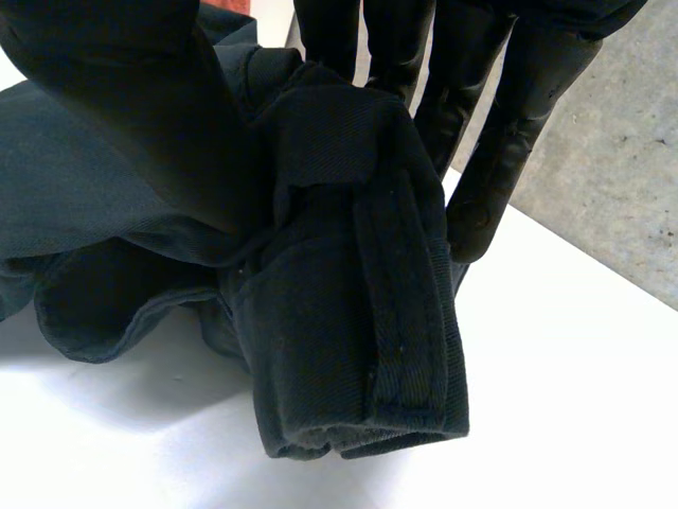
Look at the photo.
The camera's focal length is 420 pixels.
Estimate the true distance between the surface at column 553, row 429 and the surface at column 564, row 195. Answer in centimeters. Format: JSON
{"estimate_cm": 43.7}
Estimate the true distance between the surface at column 534, row 302 and the surface at column 634, row 147. Answer in centimeters. Format: JSON
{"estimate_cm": 30.5}
Estimate the true distance between the surface at column 343, row 494 and the surface at column 583, row 349. Answer in centimeters. Format: JSON
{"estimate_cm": 27.5}
Find the depth of the surface at column 343, row 494. Answer in centimeters. Format: JSON
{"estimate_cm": 18.4}
